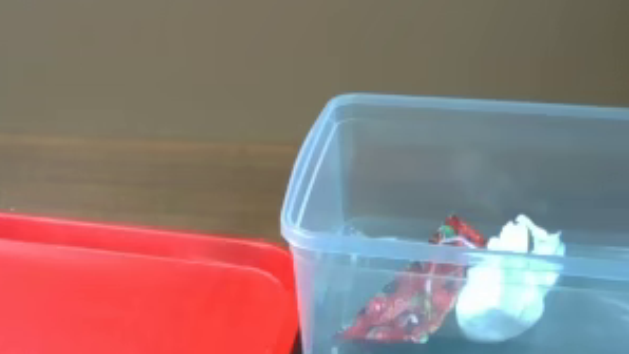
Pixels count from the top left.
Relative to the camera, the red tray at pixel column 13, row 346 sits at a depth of 385 mm.
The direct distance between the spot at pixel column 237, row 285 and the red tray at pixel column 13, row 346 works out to 132 mm.
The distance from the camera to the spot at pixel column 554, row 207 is 448 mm.
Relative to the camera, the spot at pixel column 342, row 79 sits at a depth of 606 mm.
